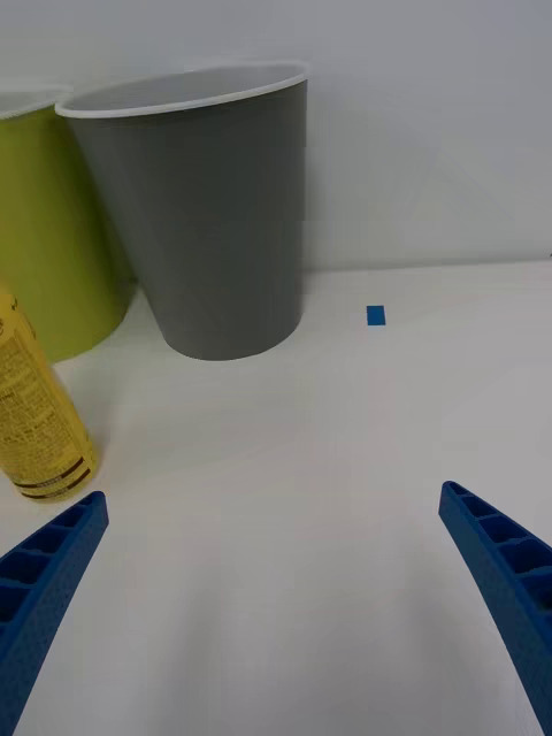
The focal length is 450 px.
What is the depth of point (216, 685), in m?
0.239
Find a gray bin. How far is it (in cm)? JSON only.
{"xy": [207, 219], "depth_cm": 34.8}
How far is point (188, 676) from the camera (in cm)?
24.3
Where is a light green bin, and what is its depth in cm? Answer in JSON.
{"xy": [53, 230], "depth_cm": 40.3}
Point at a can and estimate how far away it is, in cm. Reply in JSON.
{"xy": [33, 415], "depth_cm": 29.1}
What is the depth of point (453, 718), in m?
0.219
